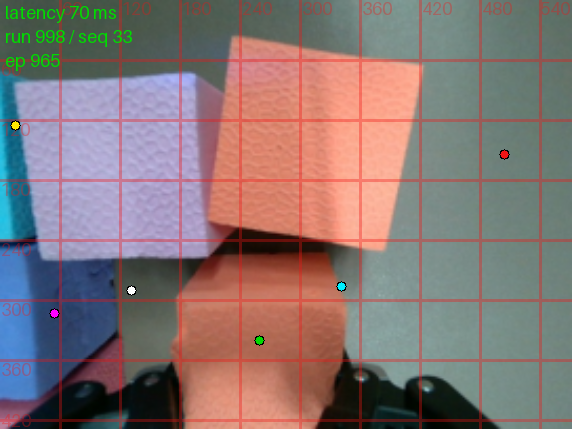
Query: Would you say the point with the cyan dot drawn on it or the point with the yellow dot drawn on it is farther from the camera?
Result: point with the cyan dot drawn on it
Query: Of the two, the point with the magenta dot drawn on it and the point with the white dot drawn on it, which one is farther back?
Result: point with the white dot drawn on it
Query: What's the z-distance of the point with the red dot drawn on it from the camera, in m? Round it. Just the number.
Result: 0.17
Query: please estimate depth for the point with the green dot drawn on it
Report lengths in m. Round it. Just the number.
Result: 0.11
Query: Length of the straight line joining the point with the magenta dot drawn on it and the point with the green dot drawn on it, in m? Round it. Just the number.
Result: 0.09
